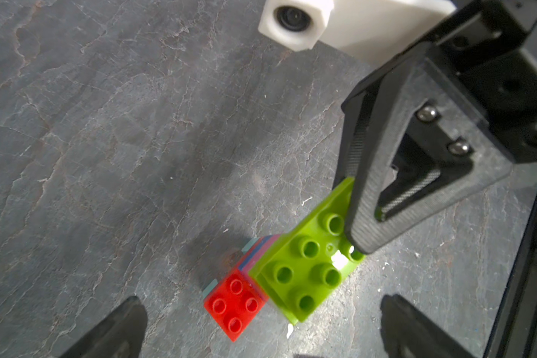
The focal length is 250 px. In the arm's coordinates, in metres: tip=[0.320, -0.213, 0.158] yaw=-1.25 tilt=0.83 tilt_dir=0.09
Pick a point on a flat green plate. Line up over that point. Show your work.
Flat green plate: pixel (306, 271)
Going straight down, the gripper lands at: (232, 281)
Offset right in the image ≈ 0.024 m
Offset up in the image ≈ 0.010 m
Image right, in the arm's axes = (cos(yaw), sin(yaw)) = (cos(-1.25), sin(-1.25)) = (0.315, -0.949)
Image up, in the arm's axes = (-sin(yaw), cos(yaw)) = (0.949, 0.315)
Move = offset right × image right + offset up × image up = 0.024 × (0.315, -0.949) + 0.010 × (0.949, 0.315) = (0.017, -0.020) m
New position = tip + move = (0.320, -0.213) + (0.017, -0.020) = (0.337, -0.233) m
Length of the move = √(0.017² + (-0.020)²) = 0.026 m
Lined up to begin with (within 0.02 m)? 0.026 ≥ 0.02, so no
